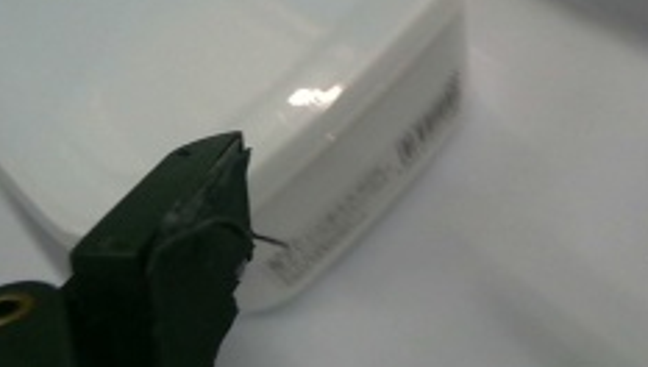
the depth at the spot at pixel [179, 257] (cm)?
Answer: roughly 7.7 cm
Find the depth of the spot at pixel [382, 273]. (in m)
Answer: roughly 0.168 m
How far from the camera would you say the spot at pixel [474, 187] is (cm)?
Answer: roughly 17.2 cm
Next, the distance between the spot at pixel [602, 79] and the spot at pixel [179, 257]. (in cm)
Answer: roughly 14.8 cm
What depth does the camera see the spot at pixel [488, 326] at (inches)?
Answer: roughly 6.0 in
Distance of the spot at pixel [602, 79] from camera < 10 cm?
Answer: no
